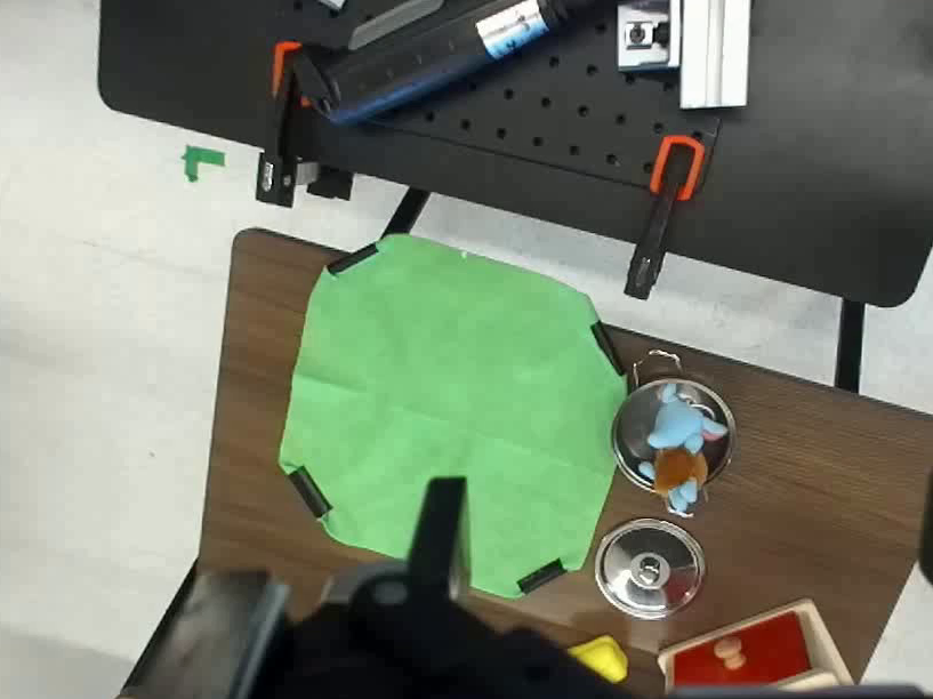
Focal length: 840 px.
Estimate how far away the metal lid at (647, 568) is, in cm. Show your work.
Actual size: about 9.7 cm
Endpoints: (595, 568), (704, 568)
Size in the image = 704 - 595 = 109 px
Depth = focal length * actual size / size in the image = 840 * 9.7 / 109 = 74.8 cm
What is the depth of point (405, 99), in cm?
61.8
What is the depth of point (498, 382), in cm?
71.3
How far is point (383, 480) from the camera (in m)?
0.766
